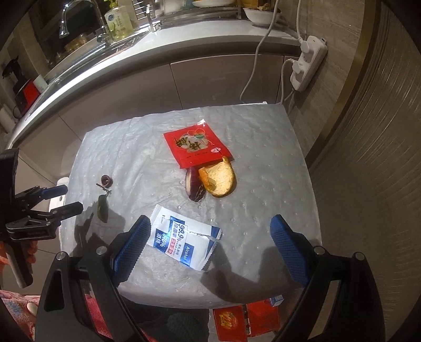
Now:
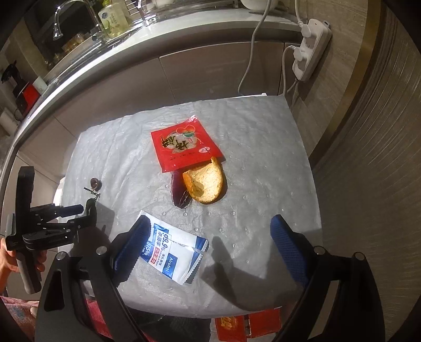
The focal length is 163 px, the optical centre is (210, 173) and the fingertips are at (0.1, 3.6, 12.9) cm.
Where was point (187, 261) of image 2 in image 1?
[203, 249]
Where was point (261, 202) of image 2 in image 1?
[266, 195]
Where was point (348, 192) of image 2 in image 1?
[340, 187]
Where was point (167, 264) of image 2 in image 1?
[184, 253]
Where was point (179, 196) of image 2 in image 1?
[195, 190]
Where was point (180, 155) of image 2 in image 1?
[195, 154]
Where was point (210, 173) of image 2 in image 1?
[221, 170]
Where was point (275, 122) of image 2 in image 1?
[276, 128]
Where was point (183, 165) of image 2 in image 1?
[198, 163]
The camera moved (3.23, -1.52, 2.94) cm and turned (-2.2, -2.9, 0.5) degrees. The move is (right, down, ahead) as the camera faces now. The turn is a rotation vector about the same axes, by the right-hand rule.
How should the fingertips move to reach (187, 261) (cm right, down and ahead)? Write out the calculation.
Match in image 1: (203, 249)
Lens distortion: too large to triangulate
Depth by eye ≈ 18.9 cm
Right of the camera ≈ -3.0 cm
Down from the camera ≈ 11.5 cm
Offset = (right, down, depth) - fingertips = (-3.0, 11.5, 18.9) - (0.1, 3.6, 12.9) = (-3.1, 7.9, 6.0) cm
Between the fingers? no
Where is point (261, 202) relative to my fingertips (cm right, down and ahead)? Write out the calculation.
Match in image 1: (266, 195)
Lens distortion: too large to triangulate
Depth by eye ≈ 21.6 cm
Right of the camera ≈ 7.1 cm
Down from the camera ≈ 4.0 cm
Offset = (right, down, depth) - fingertips = (7.1, 4.0, 21.6) - (0.1, 3.6, 12.9) = (7.0, 0.4, 8.7) cm
Between the fingers? no
